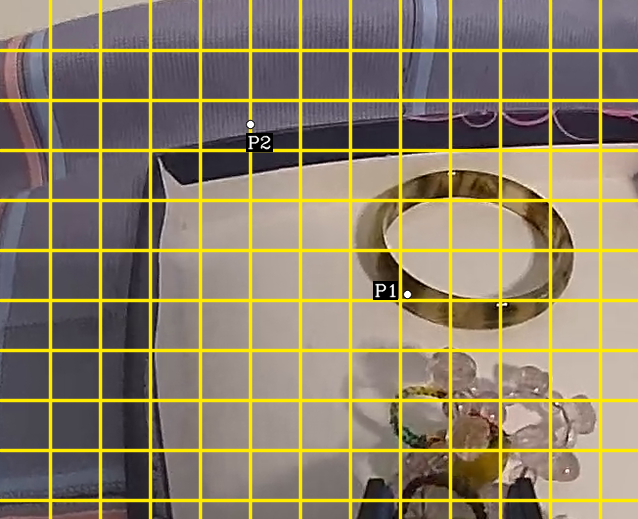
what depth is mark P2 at About 250 millimetres
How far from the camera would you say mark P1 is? About 164 millimetres
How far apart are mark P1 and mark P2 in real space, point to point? About 121 millimetres
